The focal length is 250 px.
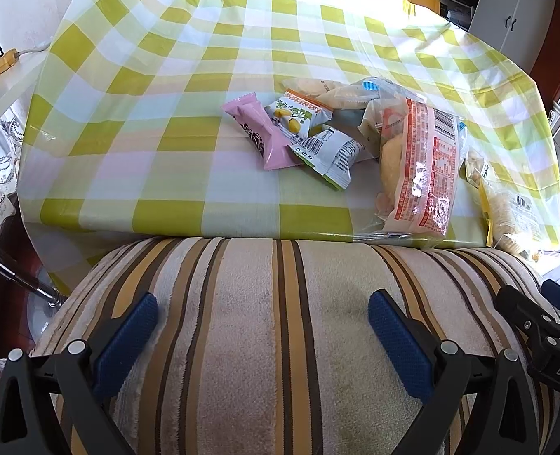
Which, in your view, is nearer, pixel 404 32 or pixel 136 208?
pixel 136 208

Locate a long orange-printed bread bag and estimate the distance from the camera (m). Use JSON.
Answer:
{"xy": [423, 167], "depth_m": 0.152}

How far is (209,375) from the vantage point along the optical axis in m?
0.08

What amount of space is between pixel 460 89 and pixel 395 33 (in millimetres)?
214

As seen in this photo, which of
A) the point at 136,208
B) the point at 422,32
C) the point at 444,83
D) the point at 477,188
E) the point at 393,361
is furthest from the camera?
the point at 422,32

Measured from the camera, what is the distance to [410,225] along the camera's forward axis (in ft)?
0.53

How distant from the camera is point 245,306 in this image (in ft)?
0.36

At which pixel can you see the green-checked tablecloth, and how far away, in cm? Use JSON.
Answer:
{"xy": [180, 52], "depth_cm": 32.1}

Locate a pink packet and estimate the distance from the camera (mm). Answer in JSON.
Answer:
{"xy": [258, 134], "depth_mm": 211}

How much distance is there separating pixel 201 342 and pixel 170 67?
1.229ft

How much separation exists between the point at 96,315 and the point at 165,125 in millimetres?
204

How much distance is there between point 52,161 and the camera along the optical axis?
0.608 feet

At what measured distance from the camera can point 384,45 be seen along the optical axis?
43.3 centimetres

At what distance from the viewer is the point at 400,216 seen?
0.527 ft

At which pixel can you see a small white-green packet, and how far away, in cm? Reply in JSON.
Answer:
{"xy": [328, 155], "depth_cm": 20.0}

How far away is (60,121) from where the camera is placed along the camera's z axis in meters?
0.19

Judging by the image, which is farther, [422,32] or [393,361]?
[422,32]

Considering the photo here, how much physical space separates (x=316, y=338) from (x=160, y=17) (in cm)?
53.5

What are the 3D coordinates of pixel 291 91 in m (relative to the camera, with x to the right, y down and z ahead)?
(0.014, -0.142, 0.239)

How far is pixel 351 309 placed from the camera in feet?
0.37

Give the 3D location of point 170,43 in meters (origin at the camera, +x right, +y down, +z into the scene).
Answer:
(-0.180, -0.311, 0.316)
